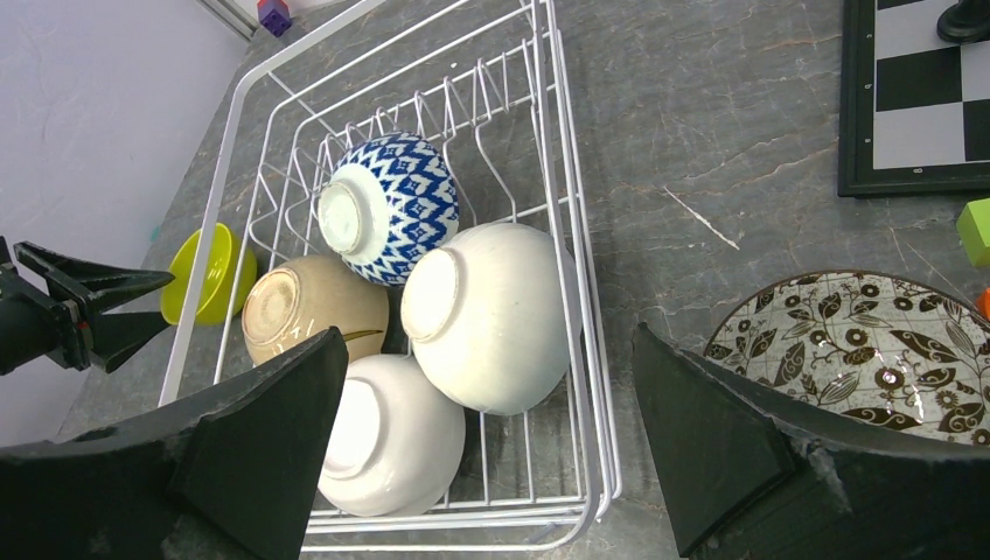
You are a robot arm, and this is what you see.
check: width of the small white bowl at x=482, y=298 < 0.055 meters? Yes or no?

No.

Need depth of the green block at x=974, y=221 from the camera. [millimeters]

Around 233 millimeters.

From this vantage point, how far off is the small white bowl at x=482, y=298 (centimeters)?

Around 26.2 centimeters.

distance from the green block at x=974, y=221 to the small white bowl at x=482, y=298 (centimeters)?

Around 23.3 centimeters.

